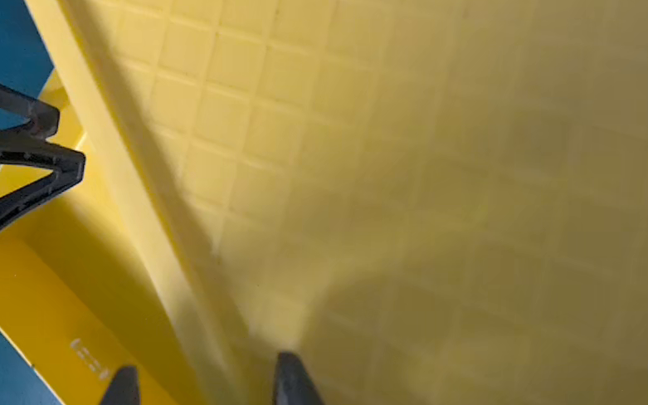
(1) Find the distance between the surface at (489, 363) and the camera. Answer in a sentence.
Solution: It's 10.6 cm away.
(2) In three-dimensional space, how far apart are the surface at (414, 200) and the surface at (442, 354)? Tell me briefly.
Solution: Somewhere around 2.4 cm.
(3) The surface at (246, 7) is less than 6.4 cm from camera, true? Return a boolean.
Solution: False
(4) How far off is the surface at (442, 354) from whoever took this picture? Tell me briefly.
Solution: Around 10.7 cm.
